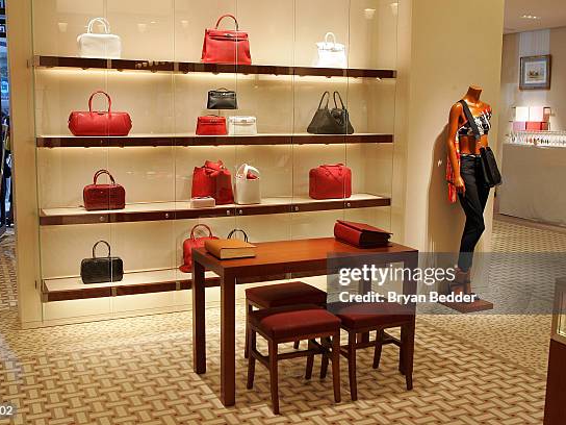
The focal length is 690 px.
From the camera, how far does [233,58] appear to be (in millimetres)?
5060

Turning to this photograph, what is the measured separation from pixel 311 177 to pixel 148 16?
1.75 metres

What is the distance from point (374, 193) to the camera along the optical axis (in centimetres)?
577

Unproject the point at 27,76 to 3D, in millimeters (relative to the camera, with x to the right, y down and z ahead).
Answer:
(-1707, -908, 4557)

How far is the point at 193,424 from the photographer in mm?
3332

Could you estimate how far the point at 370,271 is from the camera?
404 centimetres

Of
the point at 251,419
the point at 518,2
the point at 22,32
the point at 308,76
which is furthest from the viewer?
the point at 518,2

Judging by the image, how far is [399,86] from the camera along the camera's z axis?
5.50 meters

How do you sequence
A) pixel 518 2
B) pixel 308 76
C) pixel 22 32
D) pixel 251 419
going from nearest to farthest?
pixel 251 419 → pixel 22 32 → pixel 308 76 → pixel 518 2

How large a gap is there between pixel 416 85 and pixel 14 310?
3.57 meters

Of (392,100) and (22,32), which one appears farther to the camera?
(392,100)

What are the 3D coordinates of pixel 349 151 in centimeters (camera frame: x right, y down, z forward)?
(55, -51, 576)

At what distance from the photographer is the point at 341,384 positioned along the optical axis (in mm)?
3849

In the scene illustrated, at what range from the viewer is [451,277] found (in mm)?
5736

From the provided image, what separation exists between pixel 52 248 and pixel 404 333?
2519mm

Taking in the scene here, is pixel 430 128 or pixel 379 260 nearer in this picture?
pixel 379 260

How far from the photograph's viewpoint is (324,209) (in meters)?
5.48

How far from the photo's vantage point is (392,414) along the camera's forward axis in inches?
137

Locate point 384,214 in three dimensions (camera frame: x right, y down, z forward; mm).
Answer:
(838, 13, 5690)

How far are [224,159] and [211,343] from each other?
1.48 m

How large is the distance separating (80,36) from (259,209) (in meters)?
1.76

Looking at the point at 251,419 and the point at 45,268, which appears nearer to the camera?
the point at 251,419

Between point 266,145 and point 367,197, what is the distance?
3.22 ft
